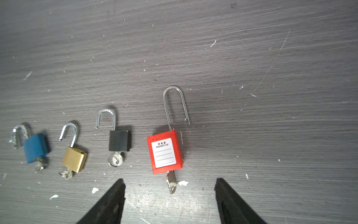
With respect to the gripper tips, the lateral displacement of the key @ (172,183) is 3 millimetres right.
Measured along the approach axis, the fingertips are short of the red lock @ (165,152) by 61 millimetres.
Along the tool axis, the key @ (172,183) sits beyond the tool tip by 48 millimetres.
